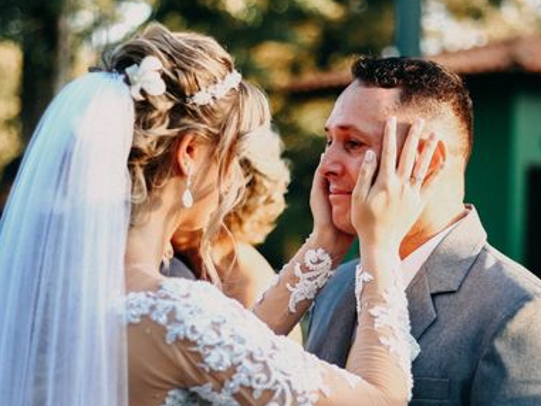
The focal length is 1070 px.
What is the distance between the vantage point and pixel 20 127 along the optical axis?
45.6ft

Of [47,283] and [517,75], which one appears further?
[517,75]

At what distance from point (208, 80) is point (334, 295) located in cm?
65

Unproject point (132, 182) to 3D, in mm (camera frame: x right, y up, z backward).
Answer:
(-288, 43, -2260)

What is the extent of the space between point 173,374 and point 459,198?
0.80 metres

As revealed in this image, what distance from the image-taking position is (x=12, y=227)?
7.61ft

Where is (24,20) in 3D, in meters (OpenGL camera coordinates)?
(-2.82, 2.10, -12.51)

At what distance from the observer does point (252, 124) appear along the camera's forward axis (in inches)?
92.3

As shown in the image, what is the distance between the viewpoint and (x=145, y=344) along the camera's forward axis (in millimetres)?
2077

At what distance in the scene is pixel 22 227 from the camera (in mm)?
2299

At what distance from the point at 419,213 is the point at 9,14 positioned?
10.7 m

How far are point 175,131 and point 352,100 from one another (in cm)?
39

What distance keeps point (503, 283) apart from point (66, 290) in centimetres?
89

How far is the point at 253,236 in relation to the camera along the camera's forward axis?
390cm

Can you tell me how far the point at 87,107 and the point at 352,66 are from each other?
1.95 ft

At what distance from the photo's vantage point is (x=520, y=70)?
51.8ft

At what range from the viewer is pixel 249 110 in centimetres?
234

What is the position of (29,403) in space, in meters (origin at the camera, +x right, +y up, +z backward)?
(-0.49, -0.41, -2.20)

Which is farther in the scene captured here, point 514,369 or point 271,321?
point 271,321

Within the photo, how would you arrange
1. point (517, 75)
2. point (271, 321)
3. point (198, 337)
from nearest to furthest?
point (198, 337)
point (271, 321)
point (517, 75)

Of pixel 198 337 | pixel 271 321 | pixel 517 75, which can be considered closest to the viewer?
pixel 198 337

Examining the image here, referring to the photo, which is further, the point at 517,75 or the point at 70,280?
the point at 517,75

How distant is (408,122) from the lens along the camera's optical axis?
89.1 inches
